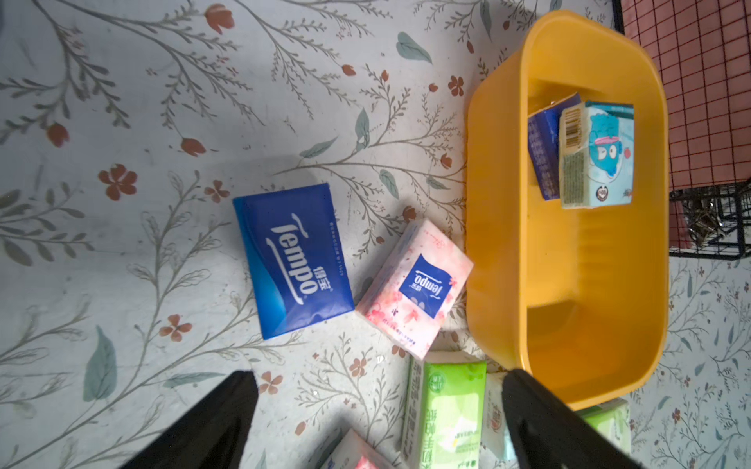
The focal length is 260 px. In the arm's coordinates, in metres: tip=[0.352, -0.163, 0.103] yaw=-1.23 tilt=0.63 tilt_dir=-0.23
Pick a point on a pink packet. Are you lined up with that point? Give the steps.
Pink packet: pixel (405, 305)
Where the gripper would land if it went straight down: (326, 320)
Error right in the picture ≈ 0.044 m
Error up in the picture ≈ 0.012 m
Picture right, in the arm's axes = (cos(yaw), sin(yaw)) = (cos(-1.23), sin(-1.23)) = (0.334, -0.942)
Picture up, in the arm's axes = (-sin(yaw), cos(yaw)) = (0.942, 0.334)
Move = error right · picture right + error up · picture up = 0.044 · (0.334, -0.942) + 0.012 · (0.942, 0.334) = (0.026, -0.037) m
Goal = tip + move = (0.352, -0.163) + (0.026, -0.037) = (0.378, -0.200) m
Length of the move = √(0.026² + (-0.037)²) = 0.045 m
Lined up (within 0.02 m)? 0.045 ≥ 0.02, so no
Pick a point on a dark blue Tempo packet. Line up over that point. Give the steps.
Dark blue Tempo packet: pixel (288, 222)
Where the gripper would land if it went straight down: (326, 320)
Error right in the picture ≈ -0.028 m
Error up in the picture ≈ 0.060 m
Picture right, in the arm's axes = (cos(yaw), sin(yaw)) = (cos(-1.23), sin(-1.23)) = (0.334, -0.942)
Picture up, in the arm's axes = (-sin(yaw), cos(yaw)) = (0.942, 0.334)
Move = error right · picture right + error up · picture up = -0.028 · (0.334, -0.942) + 0.060 · (0.942, 0.334) = (0.047, 0.046) m
Goal = tip + move = (0.352, -0.163) + (0.047, 0.046) = (0.399, -0.117) m
Length of the move = √(0.047² + 0.046²) = 0.066 m
Lined up already (within 0.02 m)? 0.066 ≥ 0.02, so no
